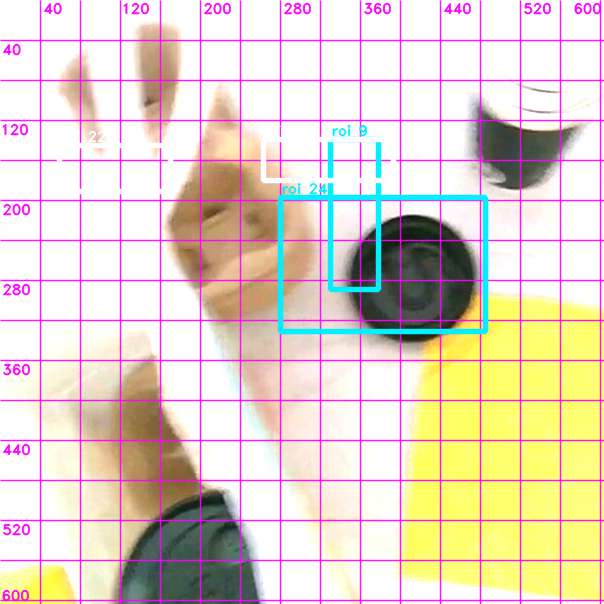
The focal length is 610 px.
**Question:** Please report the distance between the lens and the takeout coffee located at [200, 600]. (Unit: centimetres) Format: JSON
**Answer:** {"estimate_cm": 24.7}

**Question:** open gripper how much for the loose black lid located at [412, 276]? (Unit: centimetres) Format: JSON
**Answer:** {"estimate_cm": 8.7}

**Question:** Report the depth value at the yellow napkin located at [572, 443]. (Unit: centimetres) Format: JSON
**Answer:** {"estimate_cm": 40.1}

